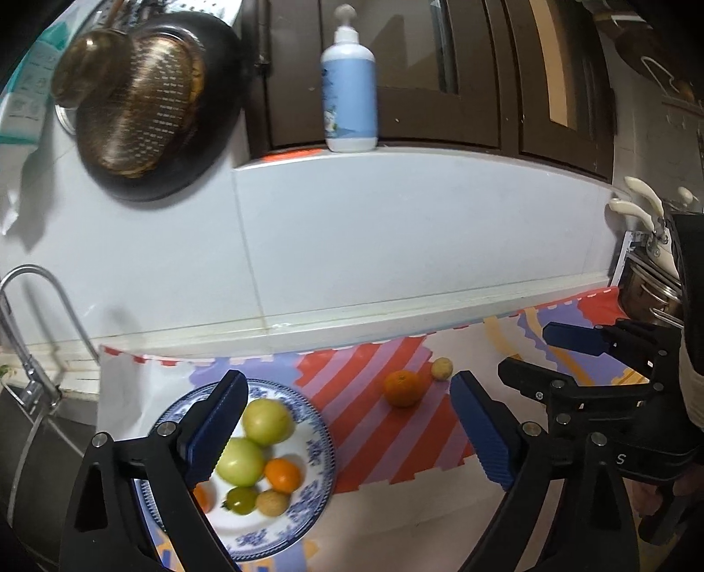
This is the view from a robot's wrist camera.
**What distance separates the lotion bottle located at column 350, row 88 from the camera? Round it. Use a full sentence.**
The depth of the lotion bottle located at column 350, row 88 is 0.22 metres.

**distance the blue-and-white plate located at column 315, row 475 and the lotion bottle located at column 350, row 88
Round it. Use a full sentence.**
A straight line from the blue-and-white plate located at column 315, row 475 to the lotion bottle located at column 350, row 88 would be 0.38 metres long.

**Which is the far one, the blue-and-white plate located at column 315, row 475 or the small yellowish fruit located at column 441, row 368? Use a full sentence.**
Of the blue-and-white plate located at column 315, row 475 and the small yellowish fruit located at column 441, row 368, the more remote from the camera is the small yellowish fruit.

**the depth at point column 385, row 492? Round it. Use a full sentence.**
The distance from the camera to point column 385, row 492 is 0.20 metres.

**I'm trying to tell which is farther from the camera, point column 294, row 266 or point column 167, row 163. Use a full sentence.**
Between point column 294, row 266 and point column 167, row 163, the object deeper in the scene is point column 294, row 266.

